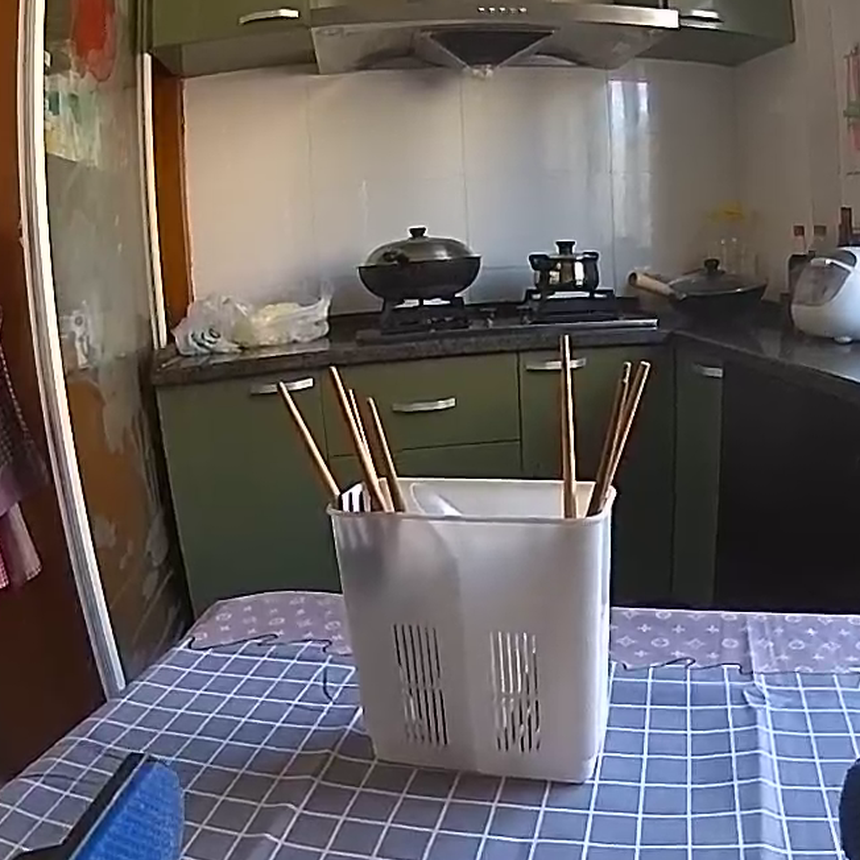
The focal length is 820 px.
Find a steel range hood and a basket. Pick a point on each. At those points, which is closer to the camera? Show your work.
Steel range hood: pixel (482, 8), depth ≈ 170.7 cm
Basket: pixel (475, 615), depth ≈ 41.8 cm
Compare the depths: 41.8 < 170.7
Answer: basket
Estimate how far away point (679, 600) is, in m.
2.19
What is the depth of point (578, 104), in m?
2.25
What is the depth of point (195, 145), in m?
2.10
